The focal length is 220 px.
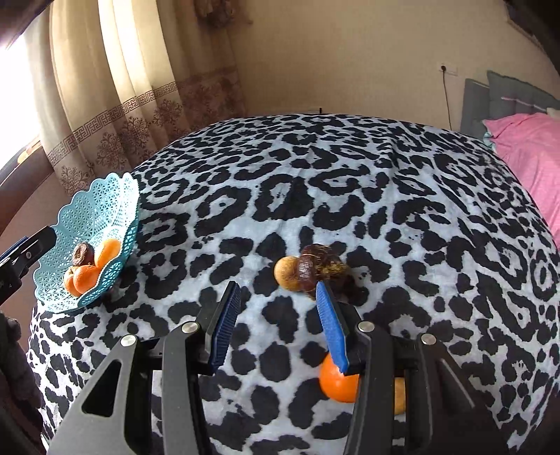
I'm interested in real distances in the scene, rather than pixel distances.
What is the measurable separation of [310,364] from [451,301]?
0.121 metres

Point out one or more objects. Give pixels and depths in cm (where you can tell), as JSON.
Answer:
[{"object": "tan fruit", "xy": [285, 272], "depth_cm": 15.3}, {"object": "blanket", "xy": [350, 175], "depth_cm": 24.1}, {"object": "orange", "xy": [338, 383], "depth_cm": 9.0}, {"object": "pink pillow", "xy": [525, 158]}]

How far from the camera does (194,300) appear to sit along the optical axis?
0.547ft

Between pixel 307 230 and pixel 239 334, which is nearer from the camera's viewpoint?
pixel 239 334

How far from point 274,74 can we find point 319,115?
3.998 ft

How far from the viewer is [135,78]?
1.791 ft

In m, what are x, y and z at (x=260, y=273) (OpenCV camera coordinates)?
(-0.014, 0.035, 0.177)

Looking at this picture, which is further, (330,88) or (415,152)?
(330,88)

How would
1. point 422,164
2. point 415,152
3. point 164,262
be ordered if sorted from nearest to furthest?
point 164,262
point 422,164
point 415,152

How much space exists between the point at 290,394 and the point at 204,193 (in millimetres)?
242

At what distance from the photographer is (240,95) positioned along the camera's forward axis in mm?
1362

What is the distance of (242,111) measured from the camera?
1.439m

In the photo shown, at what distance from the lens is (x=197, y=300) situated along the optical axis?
0.167 metres

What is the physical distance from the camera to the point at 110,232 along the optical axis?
0.243 meters

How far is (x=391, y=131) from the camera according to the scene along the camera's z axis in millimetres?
320

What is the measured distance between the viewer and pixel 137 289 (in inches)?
7.12

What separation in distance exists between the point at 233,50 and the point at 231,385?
175.0 cm

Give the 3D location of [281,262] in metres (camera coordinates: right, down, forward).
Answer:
(0.003, 0.023, 0.159)
